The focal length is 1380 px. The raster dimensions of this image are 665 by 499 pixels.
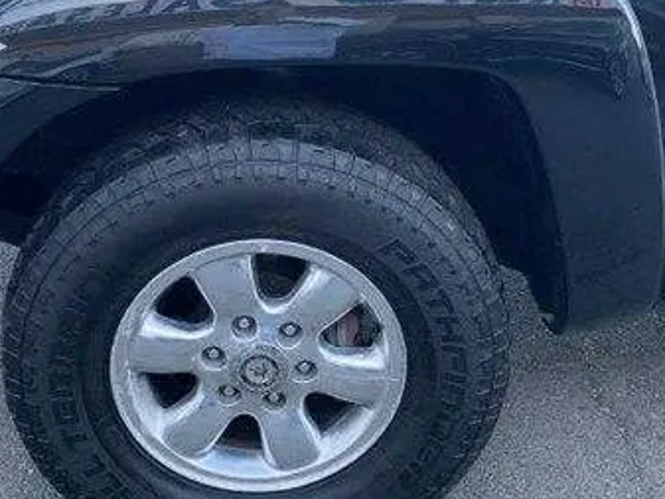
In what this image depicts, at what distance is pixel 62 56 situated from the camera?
2.12 metres

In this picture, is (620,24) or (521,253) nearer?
(620,24)

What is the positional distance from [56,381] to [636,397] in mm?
1369

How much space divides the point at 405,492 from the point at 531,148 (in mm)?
645

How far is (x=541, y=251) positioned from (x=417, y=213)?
36 cm

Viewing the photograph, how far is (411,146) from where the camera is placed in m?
2.37

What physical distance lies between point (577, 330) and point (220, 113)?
2.49ft

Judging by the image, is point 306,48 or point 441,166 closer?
point 306,48

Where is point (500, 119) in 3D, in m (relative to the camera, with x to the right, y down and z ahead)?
(0.29, -0.23, 2.39)

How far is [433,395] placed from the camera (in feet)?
7.75

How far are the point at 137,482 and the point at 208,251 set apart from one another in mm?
453

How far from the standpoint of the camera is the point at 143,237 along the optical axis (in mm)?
2207

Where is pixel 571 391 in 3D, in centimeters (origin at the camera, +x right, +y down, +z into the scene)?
(53, 31, 308)

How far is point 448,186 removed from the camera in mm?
2378

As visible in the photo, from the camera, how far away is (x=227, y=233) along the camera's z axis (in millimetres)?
2235

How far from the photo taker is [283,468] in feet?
8.01

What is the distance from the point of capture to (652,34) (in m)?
2.21

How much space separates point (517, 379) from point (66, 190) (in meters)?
1.26

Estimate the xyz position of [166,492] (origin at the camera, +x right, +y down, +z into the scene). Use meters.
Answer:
(-0.29, 0.42, 2.42)

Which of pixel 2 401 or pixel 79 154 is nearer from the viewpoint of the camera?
pixel 79 154

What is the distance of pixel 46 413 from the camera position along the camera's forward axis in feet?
7.64
